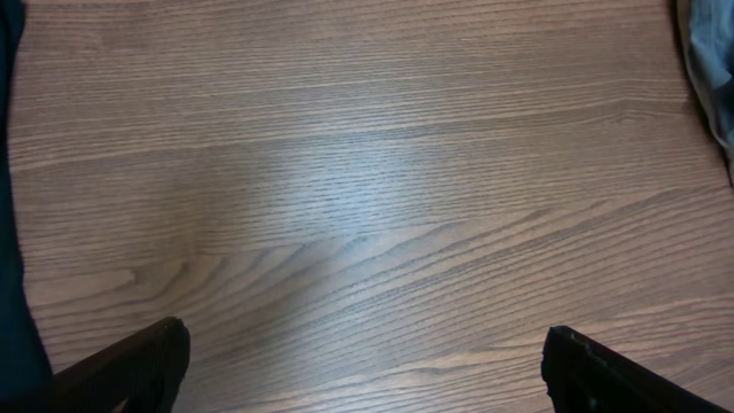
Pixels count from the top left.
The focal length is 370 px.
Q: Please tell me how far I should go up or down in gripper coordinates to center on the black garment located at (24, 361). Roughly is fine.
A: 6 in down.
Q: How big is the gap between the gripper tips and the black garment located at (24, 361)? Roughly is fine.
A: 12 in.
